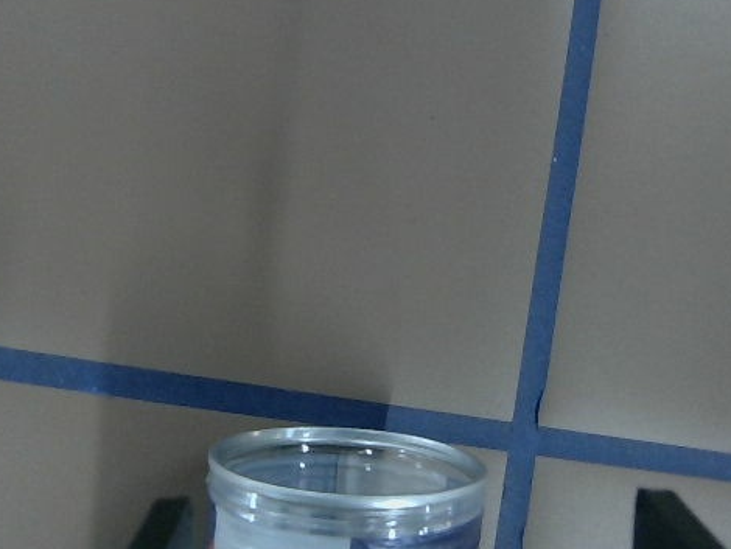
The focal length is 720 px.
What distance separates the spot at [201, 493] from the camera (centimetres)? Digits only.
22.9
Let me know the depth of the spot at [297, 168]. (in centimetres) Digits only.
23.7
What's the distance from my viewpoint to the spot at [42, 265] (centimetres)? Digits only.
22.3
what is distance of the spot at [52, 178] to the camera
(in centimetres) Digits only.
22.4
